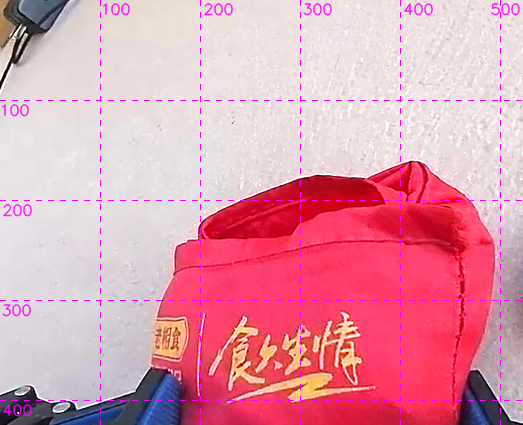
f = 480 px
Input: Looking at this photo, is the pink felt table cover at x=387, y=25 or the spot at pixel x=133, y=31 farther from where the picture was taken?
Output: The spot at pixel x=133, y=31.
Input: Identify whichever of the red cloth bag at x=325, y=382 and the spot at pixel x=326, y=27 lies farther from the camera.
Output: The spot at pixel x=326, y=27.
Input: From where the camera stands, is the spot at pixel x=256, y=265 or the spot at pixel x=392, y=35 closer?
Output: The spot at pixel x=256, y=265.
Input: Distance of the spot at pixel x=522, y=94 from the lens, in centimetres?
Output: Around 15.1 centimeters.
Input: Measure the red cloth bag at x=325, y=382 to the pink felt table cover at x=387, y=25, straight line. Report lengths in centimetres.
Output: Around 15.9 centimeters.
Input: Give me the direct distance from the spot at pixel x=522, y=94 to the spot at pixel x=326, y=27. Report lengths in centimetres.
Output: Around 9.6 centimeters.
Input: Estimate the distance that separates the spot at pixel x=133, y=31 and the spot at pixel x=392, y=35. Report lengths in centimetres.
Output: Around 18.1 centimeters.
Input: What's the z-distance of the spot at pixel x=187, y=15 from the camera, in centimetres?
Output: Around 26.8 centimeters.
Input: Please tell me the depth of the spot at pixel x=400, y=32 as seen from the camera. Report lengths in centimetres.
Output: Around 18.7 centimeters.
